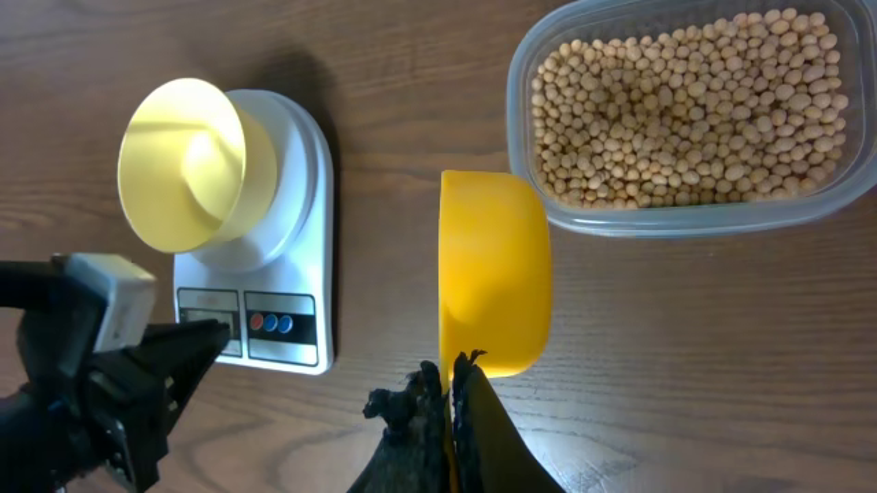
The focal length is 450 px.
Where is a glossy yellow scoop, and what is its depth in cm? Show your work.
Pixel: (495, 247)
Edges: (493, 173), (496, 376)
Size in pixels = √((496 − 493)² + (376 − 173)²) = 203 px
True size ≈ 5.3 cm
Depth = focal length × true size ÷ size in pixels = 450 × 5.3 ÷ 203 = 11.7 cm
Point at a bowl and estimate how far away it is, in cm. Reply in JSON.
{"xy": [757, 214], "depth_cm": 19.4}
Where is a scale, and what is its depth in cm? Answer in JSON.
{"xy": [251, 281], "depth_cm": 34.9}
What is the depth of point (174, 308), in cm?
40.5
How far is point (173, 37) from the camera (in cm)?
42.3
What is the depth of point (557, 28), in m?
0.228
